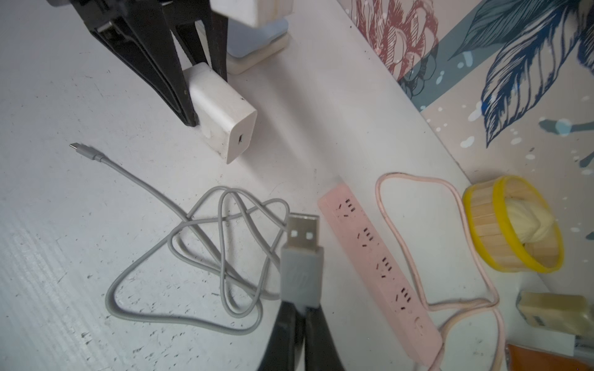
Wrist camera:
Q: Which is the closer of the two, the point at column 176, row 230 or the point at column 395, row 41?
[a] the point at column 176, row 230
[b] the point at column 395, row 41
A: [a] the point at column 176, row 230
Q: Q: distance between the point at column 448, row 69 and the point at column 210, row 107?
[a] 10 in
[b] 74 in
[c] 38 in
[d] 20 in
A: [d] 20 in
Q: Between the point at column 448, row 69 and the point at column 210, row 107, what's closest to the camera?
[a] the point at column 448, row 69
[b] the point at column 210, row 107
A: [b] the point at column 210, row 107
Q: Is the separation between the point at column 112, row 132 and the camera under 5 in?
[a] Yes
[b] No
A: [b] No
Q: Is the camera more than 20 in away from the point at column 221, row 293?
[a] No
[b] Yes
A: [a] No
